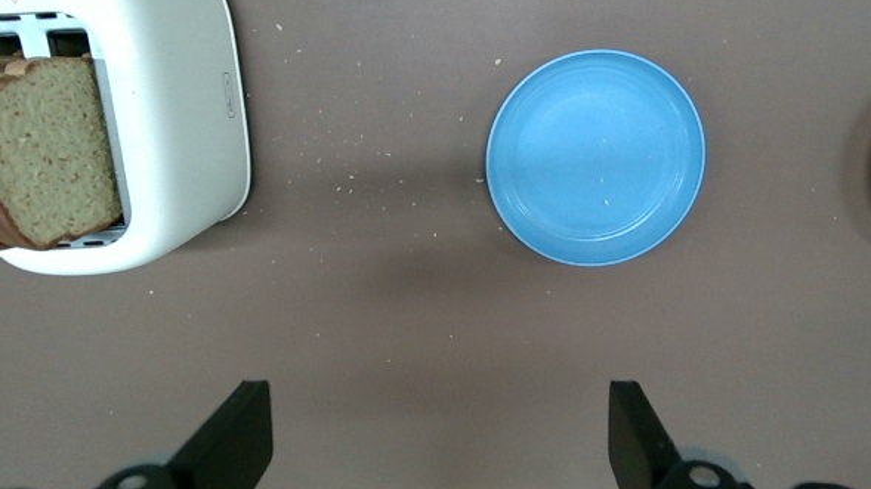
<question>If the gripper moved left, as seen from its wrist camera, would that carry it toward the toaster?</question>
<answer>Yes.</answer>
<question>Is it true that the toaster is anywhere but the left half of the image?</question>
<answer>No.</answer>
